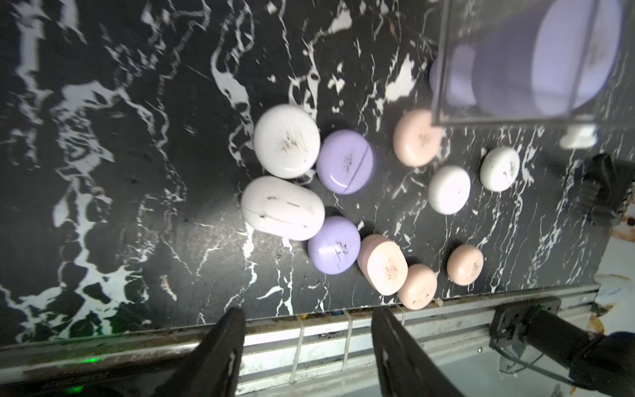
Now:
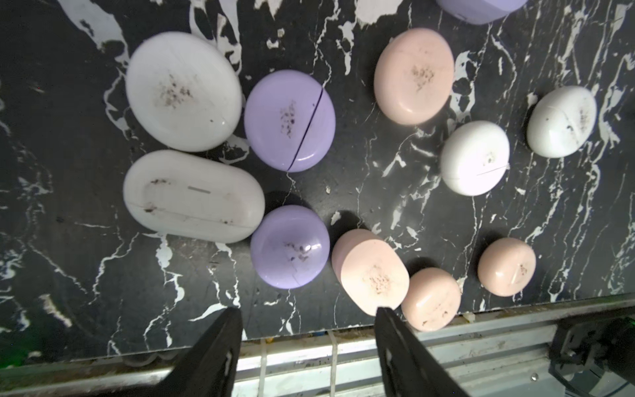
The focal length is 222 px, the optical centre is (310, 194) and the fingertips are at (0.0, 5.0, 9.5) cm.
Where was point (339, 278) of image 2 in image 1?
[363, 268]
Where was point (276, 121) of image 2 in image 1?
[341, 163]
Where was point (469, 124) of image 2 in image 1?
[447, 166]
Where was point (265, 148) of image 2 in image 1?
[330, 178]
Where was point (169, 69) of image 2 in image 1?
[286, 129]
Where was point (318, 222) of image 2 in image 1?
[355, 228]
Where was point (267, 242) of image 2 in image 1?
[325, 241]
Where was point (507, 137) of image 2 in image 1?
[468, 175]
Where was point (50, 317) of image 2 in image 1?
[164, 293]
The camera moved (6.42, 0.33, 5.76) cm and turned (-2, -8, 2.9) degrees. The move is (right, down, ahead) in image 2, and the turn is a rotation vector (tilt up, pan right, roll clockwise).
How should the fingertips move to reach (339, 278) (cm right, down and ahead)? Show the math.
In image 1: (363, 268)
Lens distortion: small
Corrected for the turn = (363, 268) rotated by (2, 8, -2.9) degrees = (400, 259)
Shift in x = 400 - 339 = 61 px
Pixels from centre = 400 - 310 = 90 px
Depth = (focal length × move right - pixels from centre × move ahead) / shift = (222 × 6.42 - 90 × 5.76) / 61 = (1425.24 - 518.4) / 61 = 906.84 / 61 = 14.9 cm
Right of the camera ≈ 1.9 cm
Down from the camera ≈ 5.3 cm
From the fingertips = (right, down, depth) - fingertips = (1.9, 5.3, 14.9) - (0.0, 5.0, 9.5) = (1.9, 0.3, 5.4) cm
Would the fingertips close on that exact spot? no
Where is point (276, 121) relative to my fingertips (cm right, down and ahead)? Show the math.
In image 1: (341, 163)
Lens distortion: small
Corrected for the turn = (341, 163) rotated by (2, 8, -2.9) degrees = (372, 152)
Shift in x = 372 - 276 = 96 px
Pixels from centre = 372 - 310 = 62 px
Depth = (focal length × move right - pixels from centre × move ahead) / shift = (222 × 6.42 - 62 × 5.76) / 96 = (1425.24 - 357.12) / 96 = 1068.12 / 96 = 11.1 cm
Right of the camera ≈ -1.7 cm
Down from the camera ≈ -3.4 cm
From the fingertips = (right, down, depth) - fingertips = (-1.7, -3.4, 11.1) - (0.0, 5.0, 9.5) = (-1.7, -8.4, 1.6) cm
Would the fingertips close on that exact spot? no
